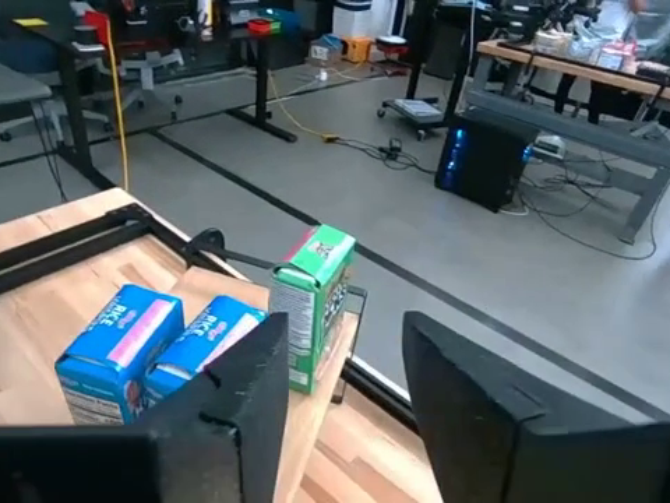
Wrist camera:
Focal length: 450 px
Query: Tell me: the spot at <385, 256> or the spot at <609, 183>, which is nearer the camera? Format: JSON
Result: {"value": "spot at <385, 256>"}
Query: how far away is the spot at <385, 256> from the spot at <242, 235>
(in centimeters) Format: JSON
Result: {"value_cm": 73}
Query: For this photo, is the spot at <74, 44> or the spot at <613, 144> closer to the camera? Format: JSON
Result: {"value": "spot at <74, 44>"}
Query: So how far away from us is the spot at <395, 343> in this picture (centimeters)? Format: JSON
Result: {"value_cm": 180}
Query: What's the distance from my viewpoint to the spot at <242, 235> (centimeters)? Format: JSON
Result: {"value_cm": 229}
